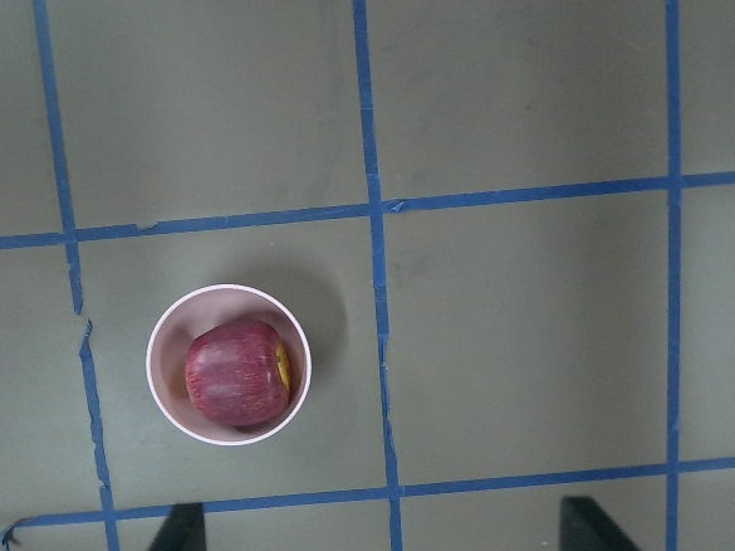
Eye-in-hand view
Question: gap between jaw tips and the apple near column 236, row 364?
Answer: 0.261 m.

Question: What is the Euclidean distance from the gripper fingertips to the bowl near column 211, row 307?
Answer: 0.325 m.

